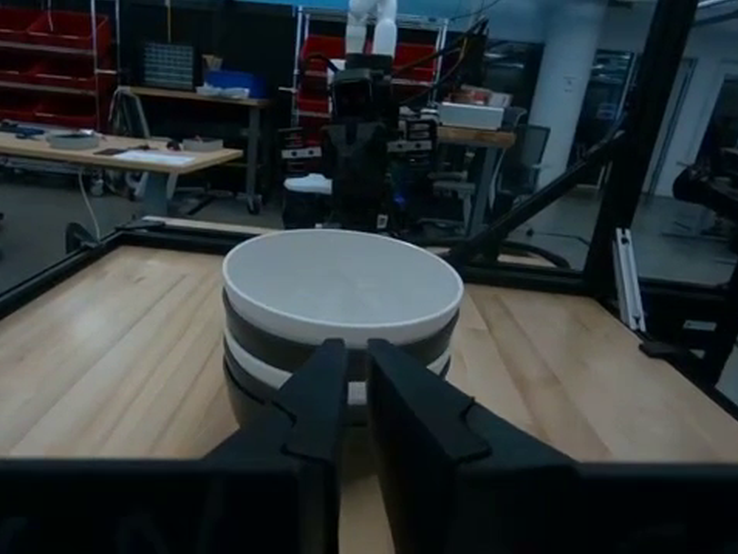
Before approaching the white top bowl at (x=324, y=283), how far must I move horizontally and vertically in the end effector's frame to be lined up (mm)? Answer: 8 mm left, 68 mm down.
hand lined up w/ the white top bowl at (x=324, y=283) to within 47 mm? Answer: No.
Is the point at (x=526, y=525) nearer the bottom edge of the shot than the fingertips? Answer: Yes.
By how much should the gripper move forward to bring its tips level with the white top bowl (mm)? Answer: About 235 mm.
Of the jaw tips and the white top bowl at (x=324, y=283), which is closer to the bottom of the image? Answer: The jaw tips.
